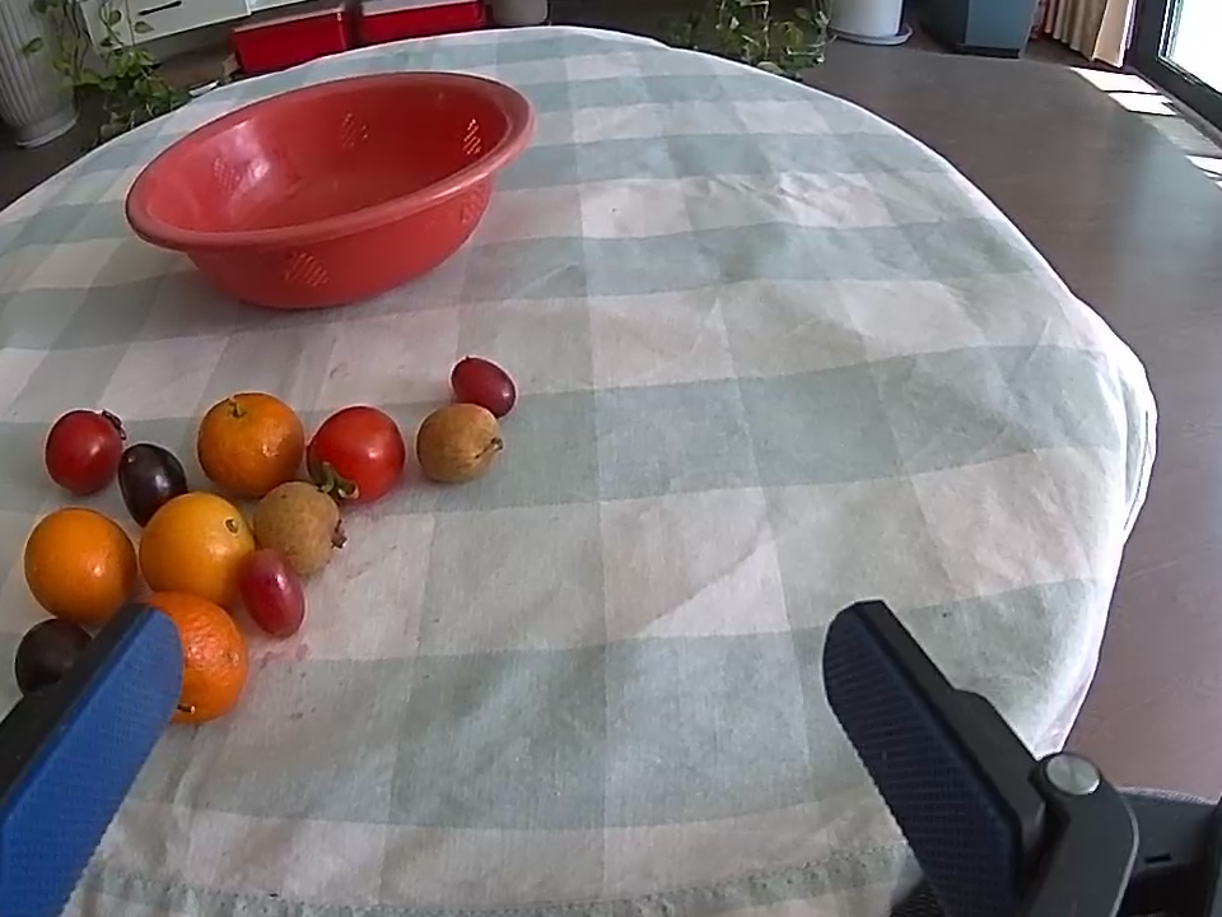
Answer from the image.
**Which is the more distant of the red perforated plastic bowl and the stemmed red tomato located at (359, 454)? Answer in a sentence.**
The red perforated plastic bowl is the farther one.

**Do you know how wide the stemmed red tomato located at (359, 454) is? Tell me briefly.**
About 3.2 centimeters across.

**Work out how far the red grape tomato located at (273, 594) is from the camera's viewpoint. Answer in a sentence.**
The camera is 21.2 centimeters from the red grape tomato located at (273, 594).

